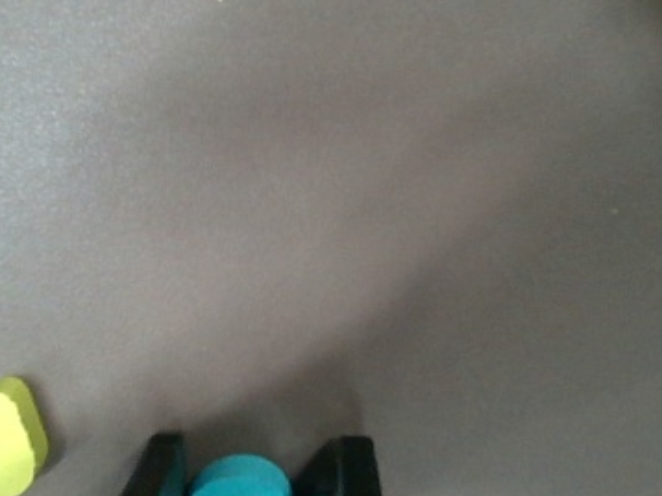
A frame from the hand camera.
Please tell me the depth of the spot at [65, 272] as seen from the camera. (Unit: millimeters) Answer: 148 mm
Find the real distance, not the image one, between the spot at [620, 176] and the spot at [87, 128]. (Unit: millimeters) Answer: 111 mm
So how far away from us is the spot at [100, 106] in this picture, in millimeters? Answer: 141 mm
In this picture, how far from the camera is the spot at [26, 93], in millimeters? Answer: 140 mm
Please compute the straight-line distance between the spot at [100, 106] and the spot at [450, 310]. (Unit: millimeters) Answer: 84 mm
